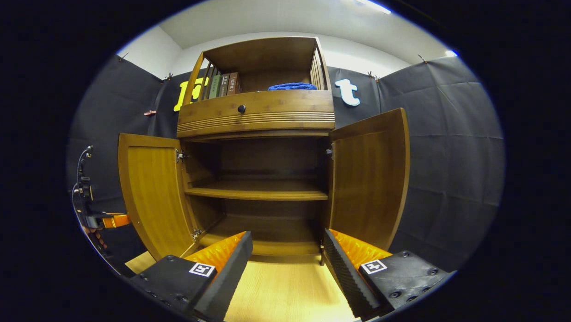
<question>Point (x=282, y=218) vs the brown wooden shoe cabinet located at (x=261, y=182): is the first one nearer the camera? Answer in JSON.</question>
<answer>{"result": false}</answer>
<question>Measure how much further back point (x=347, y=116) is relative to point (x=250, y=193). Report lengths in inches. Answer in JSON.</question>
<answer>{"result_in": 21.6}</answer>
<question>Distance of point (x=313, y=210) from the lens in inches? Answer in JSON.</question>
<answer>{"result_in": 33.3}</answer>
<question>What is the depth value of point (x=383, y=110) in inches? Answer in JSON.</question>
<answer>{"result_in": 41.7}</answer>
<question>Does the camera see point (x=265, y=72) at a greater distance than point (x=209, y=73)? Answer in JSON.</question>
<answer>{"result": true}</answer>
